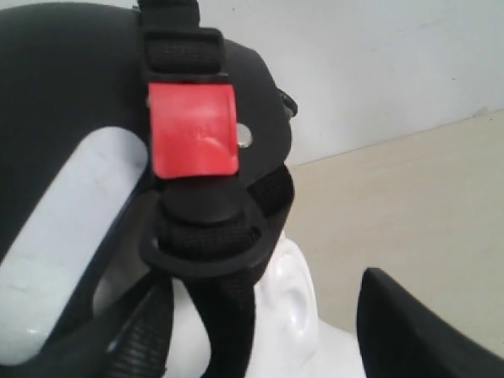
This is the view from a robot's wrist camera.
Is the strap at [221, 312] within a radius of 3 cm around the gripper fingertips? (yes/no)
yes

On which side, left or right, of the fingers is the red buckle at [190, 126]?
From what I can see, left.

